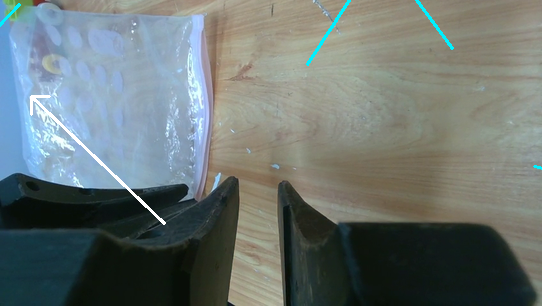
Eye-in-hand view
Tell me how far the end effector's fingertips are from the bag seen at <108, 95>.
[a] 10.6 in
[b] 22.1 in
a
